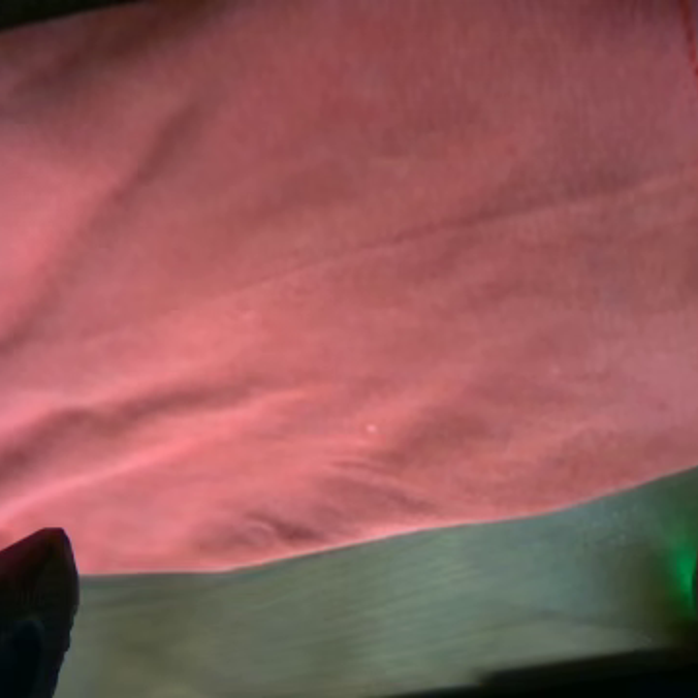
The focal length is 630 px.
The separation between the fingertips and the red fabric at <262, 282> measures 7.5 cm.
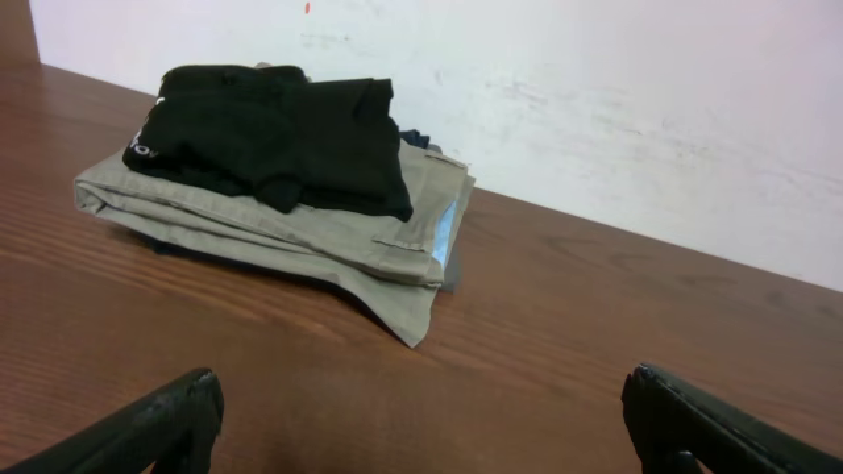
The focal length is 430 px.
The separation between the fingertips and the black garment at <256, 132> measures 29.2 cm.
